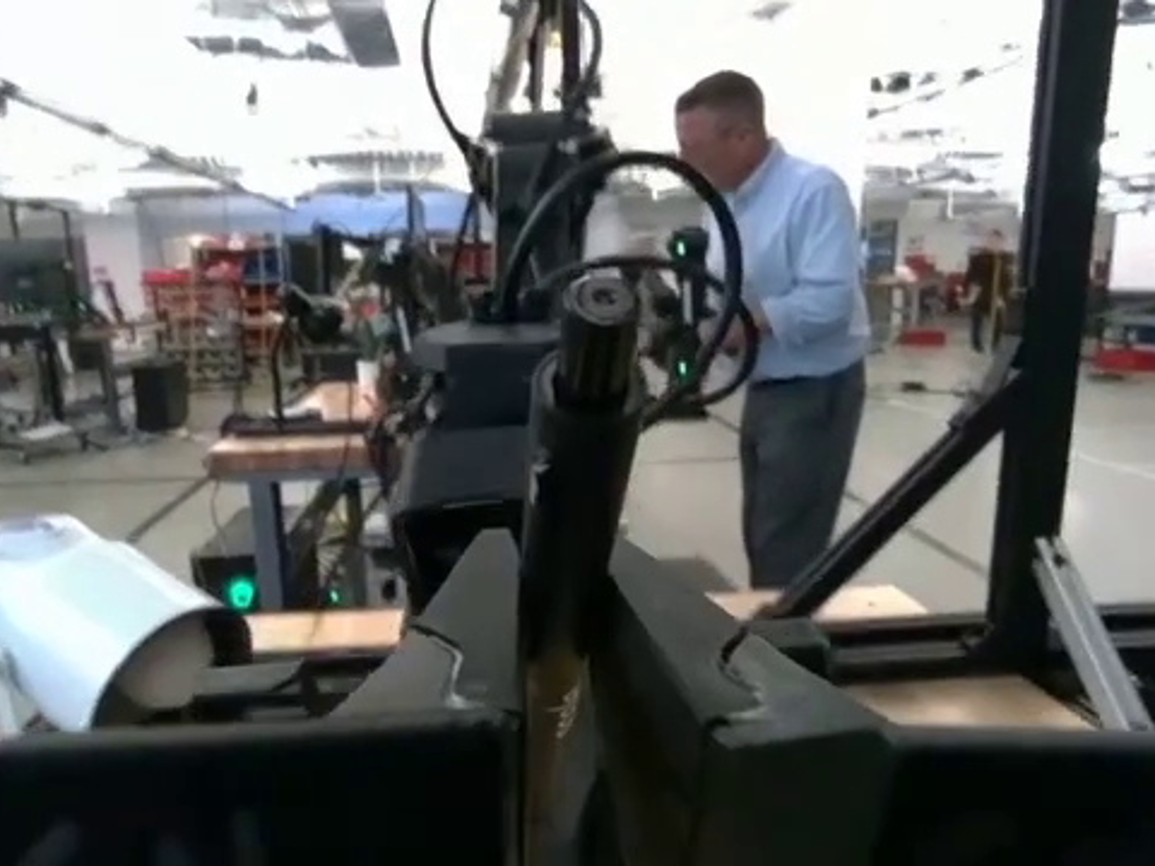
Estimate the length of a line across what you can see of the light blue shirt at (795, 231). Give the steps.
Real span ≈ 49.6 cm
Edge pixels: (783, 151), (817, 377)
Span in the image = sqrt((817 - 783)^2 + (377 - 151)^2) = 229 px
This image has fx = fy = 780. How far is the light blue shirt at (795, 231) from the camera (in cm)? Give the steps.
Depth = focal length * real span / span in the image = 780 * 49.6 / 229 = 168.9 cm
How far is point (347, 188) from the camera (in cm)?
545.2
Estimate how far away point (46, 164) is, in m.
5.122
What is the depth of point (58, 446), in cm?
531.9
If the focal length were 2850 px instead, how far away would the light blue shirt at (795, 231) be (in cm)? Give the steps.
Depth = focal length * real span / span in the image = 2850 * 49.6 / 229 = 617.3 cm
